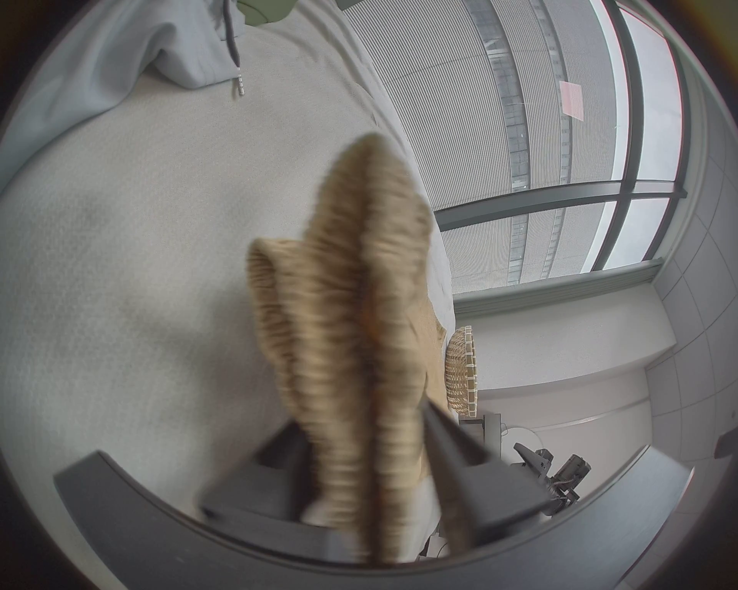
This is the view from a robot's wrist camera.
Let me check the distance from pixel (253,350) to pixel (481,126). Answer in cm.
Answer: 137.6 cm
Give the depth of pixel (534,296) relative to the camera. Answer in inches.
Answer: 60.5 in
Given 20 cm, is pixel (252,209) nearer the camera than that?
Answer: yes
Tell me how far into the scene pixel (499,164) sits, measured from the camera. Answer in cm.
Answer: 95.8 cm
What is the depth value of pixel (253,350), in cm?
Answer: 7.4 cm
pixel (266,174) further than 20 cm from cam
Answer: no
